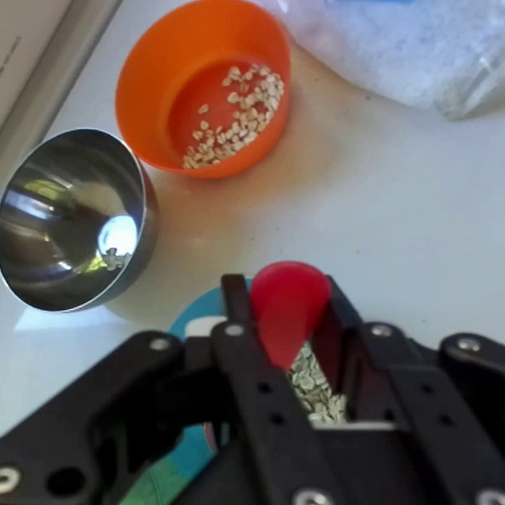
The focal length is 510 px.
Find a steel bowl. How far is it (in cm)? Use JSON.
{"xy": [76, 211], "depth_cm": 36.5}
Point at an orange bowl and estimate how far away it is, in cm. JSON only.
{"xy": [217, 36], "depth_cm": 35.5}
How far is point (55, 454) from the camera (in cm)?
8.6
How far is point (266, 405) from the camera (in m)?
0.092
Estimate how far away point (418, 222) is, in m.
0.297
